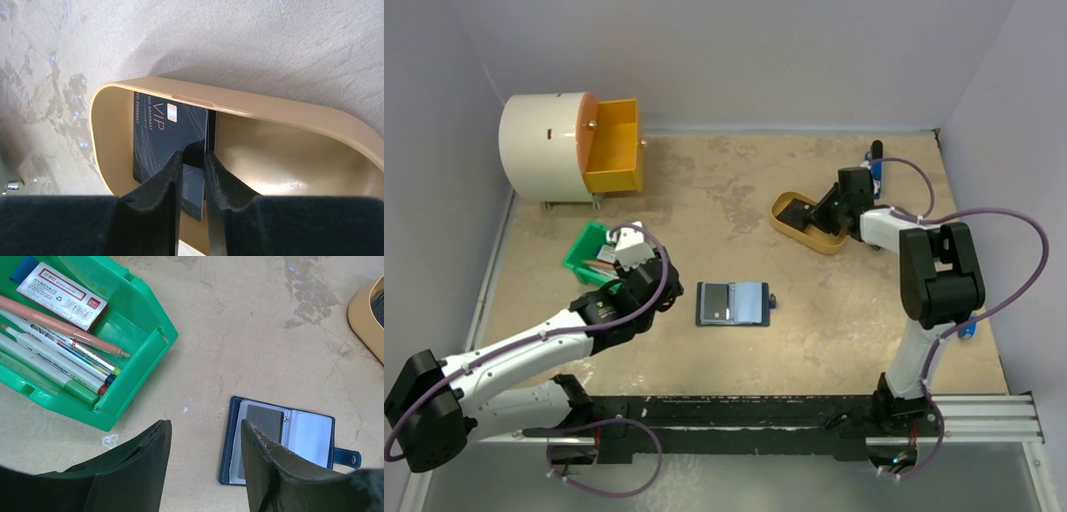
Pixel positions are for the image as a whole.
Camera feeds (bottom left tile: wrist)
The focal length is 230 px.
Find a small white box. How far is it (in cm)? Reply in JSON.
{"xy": [62, 294], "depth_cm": 22.2}
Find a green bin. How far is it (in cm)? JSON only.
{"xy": [147, 352], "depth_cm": 21.9}
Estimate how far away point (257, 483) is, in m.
0.090
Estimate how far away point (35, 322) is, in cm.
21.3
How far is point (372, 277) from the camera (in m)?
0.394
